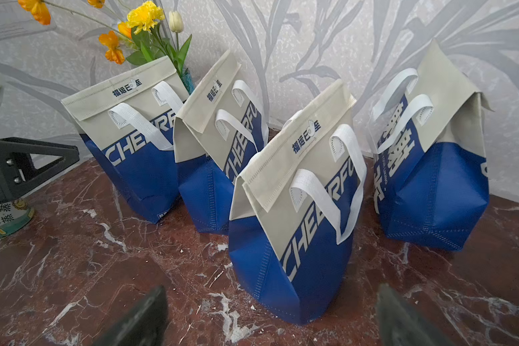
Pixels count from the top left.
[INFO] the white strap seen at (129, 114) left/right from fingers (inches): 9.2 to the left
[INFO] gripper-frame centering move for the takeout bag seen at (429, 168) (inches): 8.9 to the right / 2.3 down
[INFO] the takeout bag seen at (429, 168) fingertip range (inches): 12.9
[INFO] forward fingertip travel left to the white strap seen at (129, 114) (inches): 11.8
